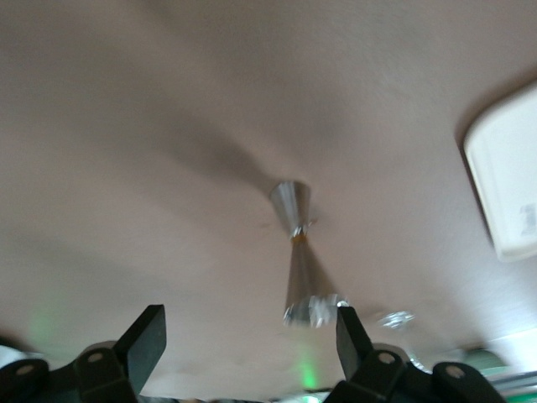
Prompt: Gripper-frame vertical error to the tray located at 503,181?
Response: up by 0.071m

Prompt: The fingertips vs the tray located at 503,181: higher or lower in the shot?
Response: lower

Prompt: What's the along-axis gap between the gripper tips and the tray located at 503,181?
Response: 0.172m

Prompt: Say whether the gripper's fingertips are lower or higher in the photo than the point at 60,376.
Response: higher

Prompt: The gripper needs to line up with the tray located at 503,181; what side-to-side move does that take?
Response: right by 0.247m

